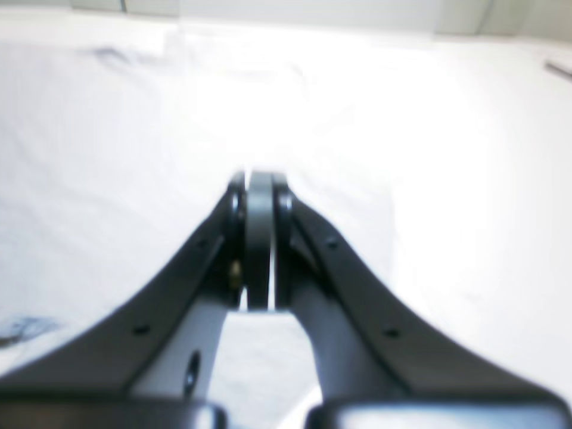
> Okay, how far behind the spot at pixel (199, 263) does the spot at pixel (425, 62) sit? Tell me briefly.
17.4 inches, approximately.
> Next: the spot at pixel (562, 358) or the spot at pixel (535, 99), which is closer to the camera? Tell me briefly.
The closer one is the spot at pixel (562, 358).
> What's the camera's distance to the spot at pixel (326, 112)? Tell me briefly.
It's about 15.3 inches away.
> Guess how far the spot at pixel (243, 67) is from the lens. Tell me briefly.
Depth: 17.4 inches.
